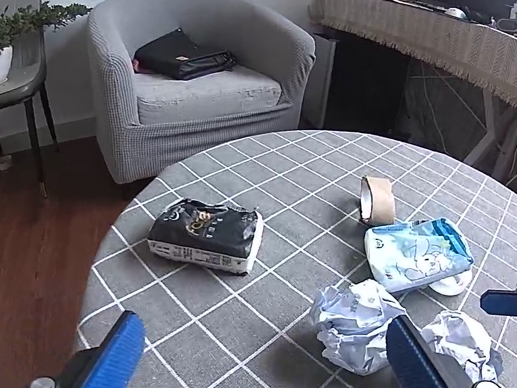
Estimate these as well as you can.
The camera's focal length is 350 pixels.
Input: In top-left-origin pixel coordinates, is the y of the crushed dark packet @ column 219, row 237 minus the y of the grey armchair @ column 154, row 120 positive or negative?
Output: Positive
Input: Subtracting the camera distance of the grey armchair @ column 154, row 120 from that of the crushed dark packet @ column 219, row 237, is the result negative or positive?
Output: Negative
